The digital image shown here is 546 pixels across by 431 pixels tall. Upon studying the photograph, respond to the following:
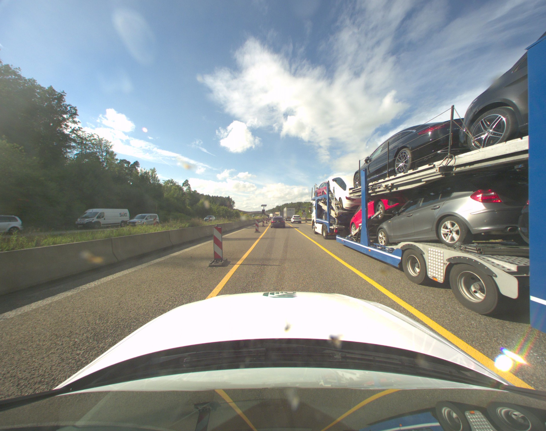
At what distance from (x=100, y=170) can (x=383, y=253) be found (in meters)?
40.4

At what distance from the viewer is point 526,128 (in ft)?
9.09

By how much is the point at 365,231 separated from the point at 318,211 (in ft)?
27.4

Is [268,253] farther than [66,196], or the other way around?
[66,196]

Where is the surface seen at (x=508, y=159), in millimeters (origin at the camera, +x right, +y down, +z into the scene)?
(3217, -755, 2835)

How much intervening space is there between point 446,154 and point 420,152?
2.04 feet

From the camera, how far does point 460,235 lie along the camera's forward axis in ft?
12.6

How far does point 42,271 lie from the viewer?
4780 mm

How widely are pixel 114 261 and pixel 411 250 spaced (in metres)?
8.65

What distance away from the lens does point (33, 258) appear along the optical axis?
4.67m

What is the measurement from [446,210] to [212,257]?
6188mm

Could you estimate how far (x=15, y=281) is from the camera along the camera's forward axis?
14.0 ft

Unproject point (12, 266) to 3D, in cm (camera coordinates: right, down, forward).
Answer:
(-554, 108, 429)

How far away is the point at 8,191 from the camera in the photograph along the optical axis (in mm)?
19359

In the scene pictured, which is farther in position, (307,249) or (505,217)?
(307,249)

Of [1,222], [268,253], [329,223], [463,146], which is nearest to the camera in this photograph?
[463,146]

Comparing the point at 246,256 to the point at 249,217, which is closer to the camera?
the point at 246,256

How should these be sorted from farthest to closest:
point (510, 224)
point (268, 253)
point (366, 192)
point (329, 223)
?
point (329, 223)
point (268, 253)
point (366, 192)
point (510, 224)

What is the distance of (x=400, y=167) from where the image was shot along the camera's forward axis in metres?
5.53

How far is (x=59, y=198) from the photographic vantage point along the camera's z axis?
2547 centimetres

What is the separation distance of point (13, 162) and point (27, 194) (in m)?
4.41

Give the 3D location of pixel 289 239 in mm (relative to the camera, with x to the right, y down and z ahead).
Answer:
(827, 1575, 12811)

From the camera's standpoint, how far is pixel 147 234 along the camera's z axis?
28.5 ft
